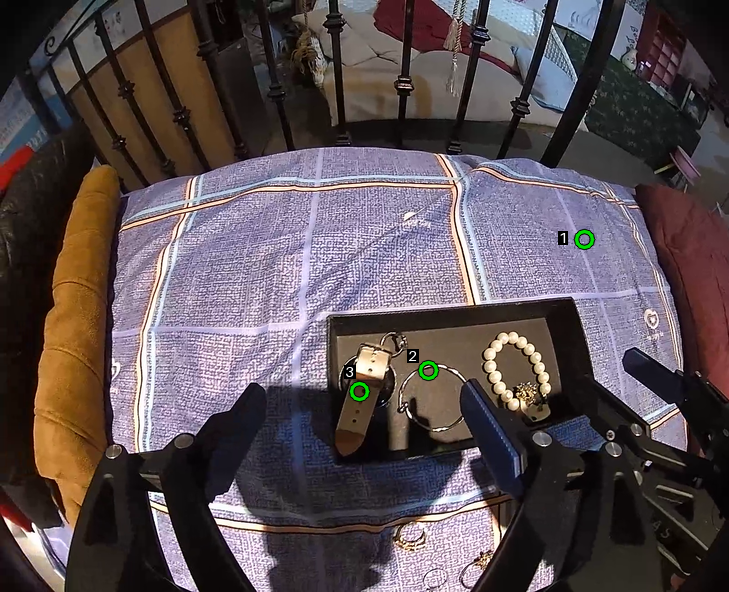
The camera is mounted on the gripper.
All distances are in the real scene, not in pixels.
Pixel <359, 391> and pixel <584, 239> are 12.5 inches apart.
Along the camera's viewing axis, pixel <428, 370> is 8.1 inches out.
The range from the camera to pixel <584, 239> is 10.0 inches.
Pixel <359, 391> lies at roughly 5.7 inches from the camera.
